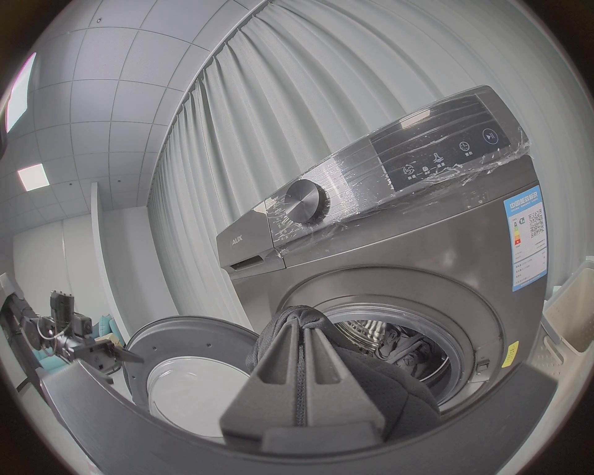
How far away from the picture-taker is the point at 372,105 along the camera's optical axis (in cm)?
54.0

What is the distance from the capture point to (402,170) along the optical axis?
144mm

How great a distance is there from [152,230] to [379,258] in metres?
5.024

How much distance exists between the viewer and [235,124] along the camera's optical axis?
95.1cm

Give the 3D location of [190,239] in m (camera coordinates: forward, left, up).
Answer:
(1.638, 1.238, -0.027)

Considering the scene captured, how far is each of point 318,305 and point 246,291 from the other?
0.186 m

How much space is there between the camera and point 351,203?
0.181 meters

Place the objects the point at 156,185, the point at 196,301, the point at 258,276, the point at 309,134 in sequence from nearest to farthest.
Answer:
the point at 258,276 < the point at 309,134 < the point at 196,301 < the point at 156,185

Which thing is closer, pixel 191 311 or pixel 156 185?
pixel 191 311

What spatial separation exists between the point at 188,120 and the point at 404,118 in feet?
7.522

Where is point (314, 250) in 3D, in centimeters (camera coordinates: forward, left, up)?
(22.8, -2.3, -1.9)

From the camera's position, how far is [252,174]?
36.82 inches

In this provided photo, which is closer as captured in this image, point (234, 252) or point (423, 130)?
point (423, 130)

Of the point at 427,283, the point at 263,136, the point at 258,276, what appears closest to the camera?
the point at 427,283

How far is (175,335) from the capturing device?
246mm

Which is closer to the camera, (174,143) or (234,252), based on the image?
(234,252)

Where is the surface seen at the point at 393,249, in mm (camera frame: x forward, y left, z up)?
(170, -112, -14)

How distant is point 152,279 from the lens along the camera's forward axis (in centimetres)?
278.6

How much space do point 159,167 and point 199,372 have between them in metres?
3.703

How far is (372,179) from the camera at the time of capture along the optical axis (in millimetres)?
165

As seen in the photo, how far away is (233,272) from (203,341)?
0.172 meters

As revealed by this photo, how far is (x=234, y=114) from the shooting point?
0.953 metres

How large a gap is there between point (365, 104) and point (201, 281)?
213.5 centimetres
